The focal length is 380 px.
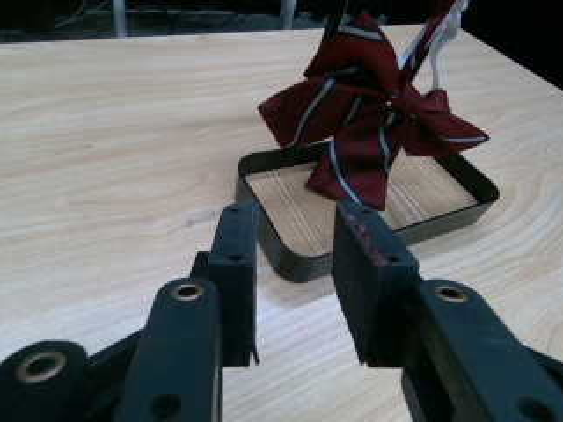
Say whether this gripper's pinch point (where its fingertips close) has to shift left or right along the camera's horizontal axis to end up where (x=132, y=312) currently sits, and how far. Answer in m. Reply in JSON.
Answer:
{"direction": "left", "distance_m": 0.088}

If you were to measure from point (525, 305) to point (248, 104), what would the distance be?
28.5cm

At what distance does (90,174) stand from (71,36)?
5.558 feet

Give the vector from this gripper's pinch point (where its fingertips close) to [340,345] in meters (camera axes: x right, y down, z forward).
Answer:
(0.032, 0.072, 0.115)

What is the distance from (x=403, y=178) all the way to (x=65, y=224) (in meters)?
0.265

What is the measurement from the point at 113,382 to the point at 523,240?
0.350 meters

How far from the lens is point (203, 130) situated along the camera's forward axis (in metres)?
0.336

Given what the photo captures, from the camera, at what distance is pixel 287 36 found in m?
0.502

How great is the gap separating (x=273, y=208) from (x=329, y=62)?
10.5cm

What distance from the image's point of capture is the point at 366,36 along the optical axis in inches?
8.18

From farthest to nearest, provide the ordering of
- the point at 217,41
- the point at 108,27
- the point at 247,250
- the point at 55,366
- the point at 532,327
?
the point at 108,27 > the point at 217,41 > the point at 532,327 > the point at 247,250 > the point at 55,366

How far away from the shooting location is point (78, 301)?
0.211m

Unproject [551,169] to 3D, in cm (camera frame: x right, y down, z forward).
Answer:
(28.0, -4.3, 41.1)

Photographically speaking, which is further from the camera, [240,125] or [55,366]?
[240,125]

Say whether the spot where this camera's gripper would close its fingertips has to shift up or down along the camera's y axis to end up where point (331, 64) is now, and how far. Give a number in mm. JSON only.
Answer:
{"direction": "up", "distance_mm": 97}

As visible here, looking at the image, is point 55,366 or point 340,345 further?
point 340,345

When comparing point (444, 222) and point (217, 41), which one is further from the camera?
point (217, 41)

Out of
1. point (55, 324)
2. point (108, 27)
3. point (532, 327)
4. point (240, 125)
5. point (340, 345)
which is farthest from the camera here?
point (108, 27)

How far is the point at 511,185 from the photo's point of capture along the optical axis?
1.234 feet

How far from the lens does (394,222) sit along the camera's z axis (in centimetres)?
29.6

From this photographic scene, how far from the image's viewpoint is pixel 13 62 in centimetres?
34.5

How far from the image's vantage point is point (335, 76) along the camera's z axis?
242 millimetres

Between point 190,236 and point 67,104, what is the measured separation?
0.585ft

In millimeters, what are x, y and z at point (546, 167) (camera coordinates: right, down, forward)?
(274, -45, 411)

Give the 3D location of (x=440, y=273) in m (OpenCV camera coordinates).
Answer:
(0.115, 0.045, 0.283)

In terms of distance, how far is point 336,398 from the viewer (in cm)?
20.8

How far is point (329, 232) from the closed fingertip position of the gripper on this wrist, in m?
0.163
